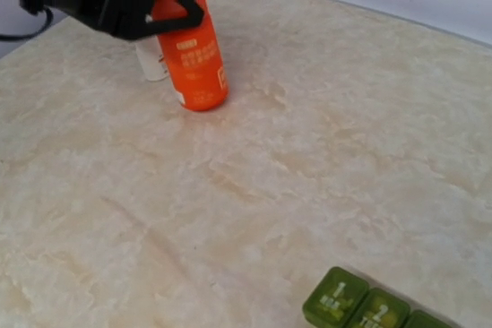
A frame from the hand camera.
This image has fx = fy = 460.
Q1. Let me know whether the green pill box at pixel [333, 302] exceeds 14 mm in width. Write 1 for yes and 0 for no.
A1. 1

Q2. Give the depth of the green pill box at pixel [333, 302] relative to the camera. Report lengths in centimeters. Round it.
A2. 28 cm

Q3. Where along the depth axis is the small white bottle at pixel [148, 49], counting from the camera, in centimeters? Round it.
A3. 49 cm

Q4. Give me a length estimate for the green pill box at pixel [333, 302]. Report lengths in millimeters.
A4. 41 mm

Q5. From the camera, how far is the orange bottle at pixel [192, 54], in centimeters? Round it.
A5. 41 cm

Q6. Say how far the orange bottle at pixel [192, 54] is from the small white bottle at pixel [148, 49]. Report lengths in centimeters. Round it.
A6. 10 cm

